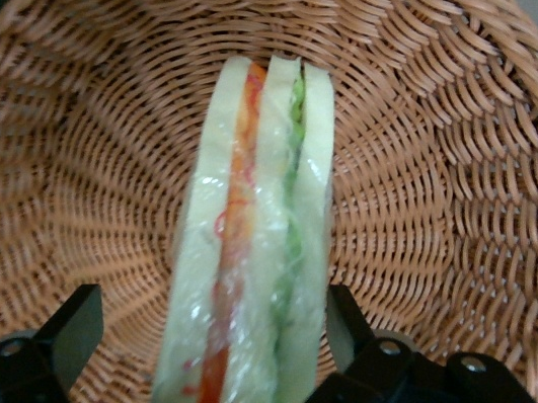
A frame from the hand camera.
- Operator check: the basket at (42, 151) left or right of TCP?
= left
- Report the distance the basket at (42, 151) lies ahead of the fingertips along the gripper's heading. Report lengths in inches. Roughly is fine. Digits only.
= 2
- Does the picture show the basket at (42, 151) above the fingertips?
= yes
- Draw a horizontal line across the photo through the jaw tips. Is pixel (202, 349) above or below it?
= below
